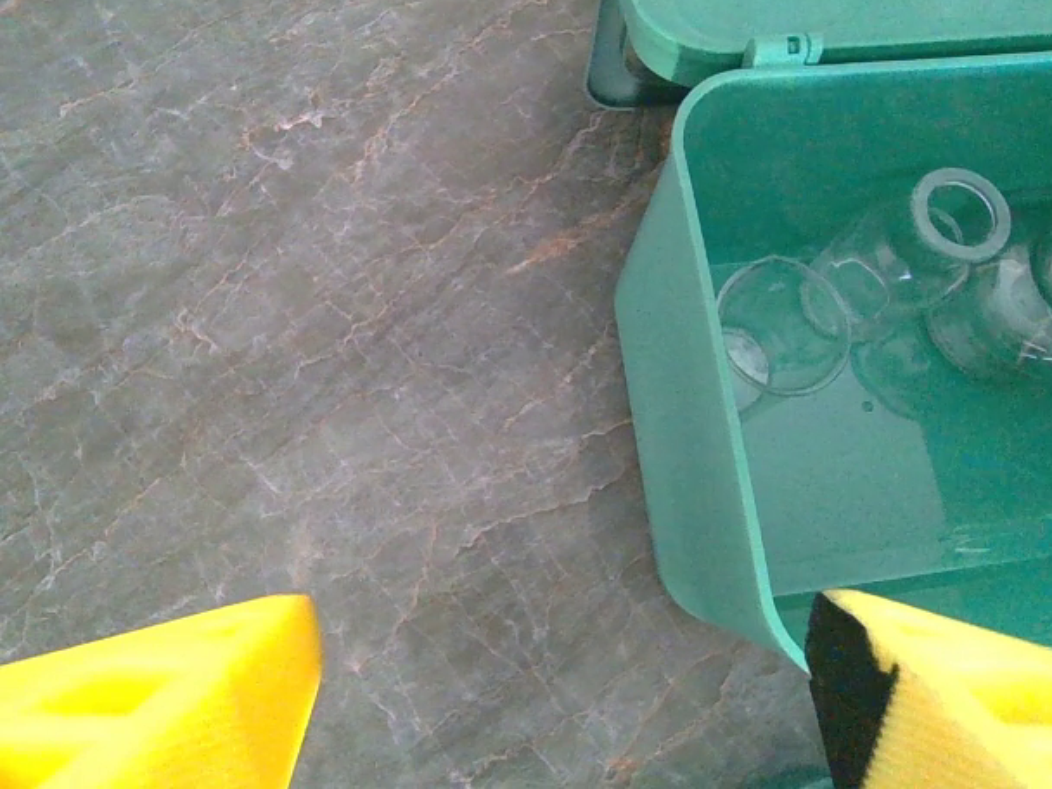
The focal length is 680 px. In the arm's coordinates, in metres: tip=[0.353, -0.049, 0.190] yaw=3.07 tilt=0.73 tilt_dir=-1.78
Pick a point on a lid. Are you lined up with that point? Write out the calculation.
Lid: at (694, 11)
Going straight down, the gripper lands at: (506, 588)
Error right in the picture ~ 0.050 m
Error up in the picture ~ 0.166 m
Picture right, in the arm's axes = (cos(yaw), sin(yaw)) = (cos(3.07), sin(3.07)) = (-0.997, 0.072)
Picture up, in the arm's axes = (-sin(yaw), cos(yaw)) = (-0.072, -0.997)
Move = error right * picture right + error up * picture up = 0.050 * (-0.997, 0.072) + 0.166 * (-0.072, -0.997) = (-0.062, -0.162) m
Goal = tip + move = (0.353, -0.049) + (-0.062, -0.162) = (0.291, -0.211) m
Length of the move = sqrt((-0.062)**2 + (-0.162)**2) = 0.173 m
Lined up (within 0.02 m)? 0.173 >= 0.02, so no
